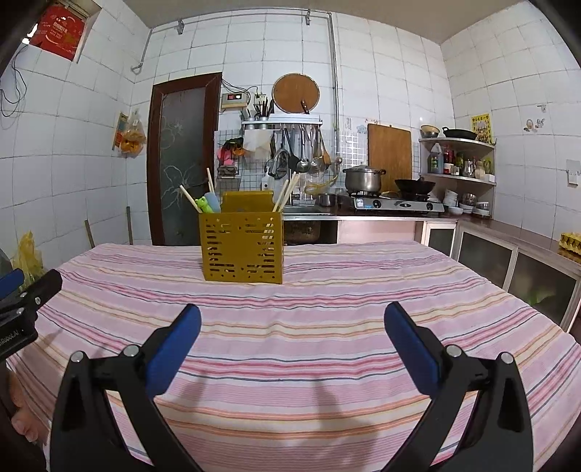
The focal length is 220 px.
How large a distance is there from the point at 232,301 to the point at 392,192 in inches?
66.03

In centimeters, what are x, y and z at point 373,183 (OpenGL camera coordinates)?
(51.6, 34.4, -132.3)

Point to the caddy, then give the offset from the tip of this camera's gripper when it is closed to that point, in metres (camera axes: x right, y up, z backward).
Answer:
(242, 251), offset (-0.090, 0.013, -0.266)

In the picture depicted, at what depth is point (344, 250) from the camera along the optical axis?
55.1cm

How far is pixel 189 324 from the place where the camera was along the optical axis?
9.1cm

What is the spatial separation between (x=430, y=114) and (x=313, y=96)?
3.909ft

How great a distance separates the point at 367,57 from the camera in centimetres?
145.2

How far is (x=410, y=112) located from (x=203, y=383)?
7.449ft

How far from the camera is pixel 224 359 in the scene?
0.685ft

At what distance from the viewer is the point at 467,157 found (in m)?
1.461

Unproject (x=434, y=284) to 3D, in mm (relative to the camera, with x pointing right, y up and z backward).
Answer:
(267, -87, -351)

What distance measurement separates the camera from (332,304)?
323mm

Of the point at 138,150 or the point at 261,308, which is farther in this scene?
the point at 138,150

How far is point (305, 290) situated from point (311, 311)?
0.066m

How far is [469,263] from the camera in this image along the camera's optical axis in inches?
46.66

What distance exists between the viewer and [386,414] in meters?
0.132

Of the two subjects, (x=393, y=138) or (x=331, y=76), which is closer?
(x=331, y=76)

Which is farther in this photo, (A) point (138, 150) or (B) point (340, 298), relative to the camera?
(A) point (138, 150)
